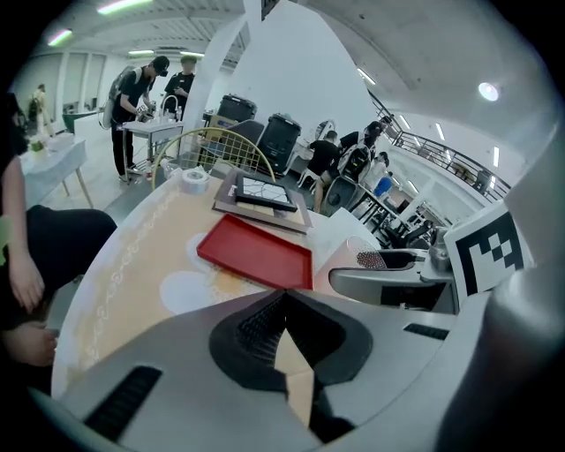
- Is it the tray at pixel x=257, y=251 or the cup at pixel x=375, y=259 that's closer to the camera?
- The closer one is the cup.
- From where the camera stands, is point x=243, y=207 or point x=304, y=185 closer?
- Point x=243, y=207 is nearer.
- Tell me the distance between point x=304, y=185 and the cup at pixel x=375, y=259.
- roughly 2.744m
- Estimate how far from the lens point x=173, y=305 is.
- 0.119m, roughly.
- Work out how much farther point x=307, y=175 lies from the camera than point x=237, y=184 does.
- Around 2.216m, I think.
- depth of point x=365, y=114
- It's roughly 2.351m from the lens.
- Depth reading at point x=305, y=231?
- Roughly 0.339m from the viewpoint.
